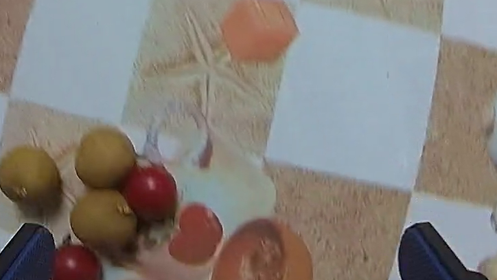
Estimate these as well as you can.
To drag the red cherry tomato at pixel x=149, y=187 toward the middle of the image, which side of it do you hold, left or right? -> Right
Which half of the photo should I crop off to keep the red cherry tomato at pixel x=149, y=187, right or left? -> Right
